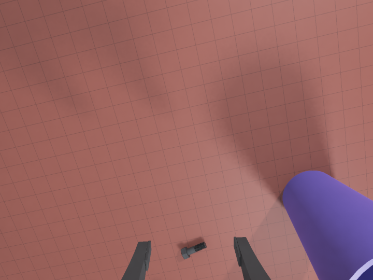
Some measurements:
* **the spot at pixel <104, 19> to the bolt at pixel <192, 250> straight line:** 20.6 centimeters.
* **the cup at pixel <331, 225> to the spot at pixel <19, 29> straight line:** 25.3 centimeters.
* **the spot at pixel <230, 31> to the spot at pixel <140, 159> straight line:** 12.4 centimeters.
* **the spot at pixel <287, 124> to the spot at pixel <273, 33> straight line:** 7.2 centimeters.
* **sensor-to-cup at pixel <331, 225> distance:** 16.0 centimeters.
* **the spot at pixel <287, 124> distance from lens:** 22.3 centimeters.
